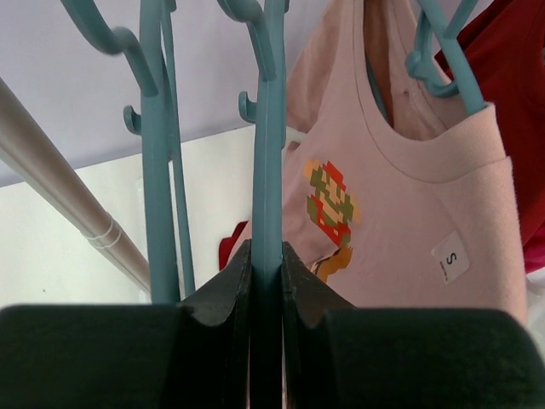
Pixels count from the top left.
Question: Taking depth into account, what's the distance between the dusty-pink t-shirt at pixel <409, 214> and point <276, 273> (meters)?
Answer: 0.118 m.

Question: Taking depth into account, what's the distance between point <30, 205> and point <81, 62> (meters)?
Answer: 0.255 m.

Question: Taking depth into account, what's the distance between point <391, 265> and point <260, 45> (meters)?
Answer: 0.154 m.

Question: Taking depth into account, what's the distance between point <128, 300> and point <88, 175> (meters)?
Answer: 0.220 m.

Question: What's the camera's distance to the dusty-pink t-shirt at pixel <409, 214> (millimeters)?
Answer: 197 mm.

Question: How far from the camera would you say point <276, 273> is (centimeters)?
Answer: 11.2 cm.

